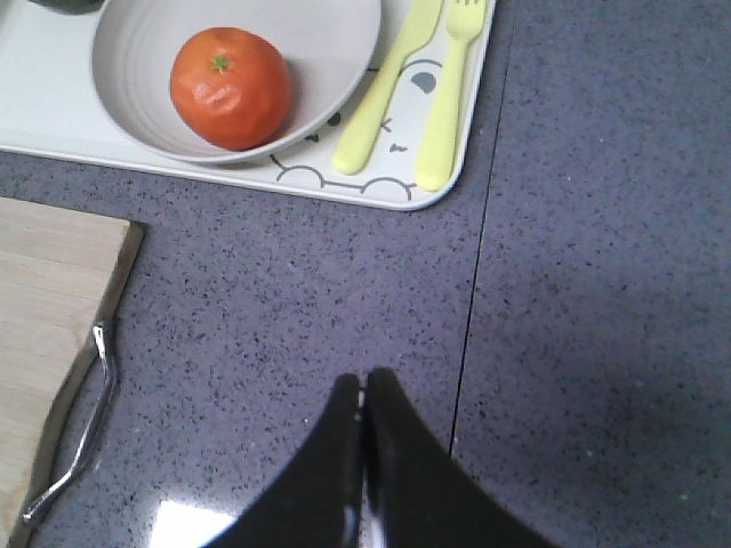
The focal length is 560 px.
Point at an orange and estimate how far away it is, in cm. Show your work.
Position in the image: (230, 77)
Opposite edges: (199, 134), (263, 39)
Apparent span = √((263 − 199)² + (134 − 39)²) = 115 px
True span ≈ 6.7 cm
Depth = focal length × true span / apparent span = 560 × 6.7 / 115 = 32.6 cm
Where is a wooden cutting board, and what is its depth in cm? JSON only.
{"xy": [66, 259], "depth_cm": 34.9}
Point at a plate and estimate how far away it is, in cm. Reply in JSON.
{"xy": [326, 39], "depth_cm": 39.1}
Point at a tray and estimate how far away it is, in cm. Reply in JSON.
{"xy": [51, 114], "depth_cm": 40.4}
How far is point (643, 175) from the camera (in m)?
0.329
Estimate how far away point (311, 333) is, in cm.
32.8
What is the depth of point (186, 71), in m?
0.328
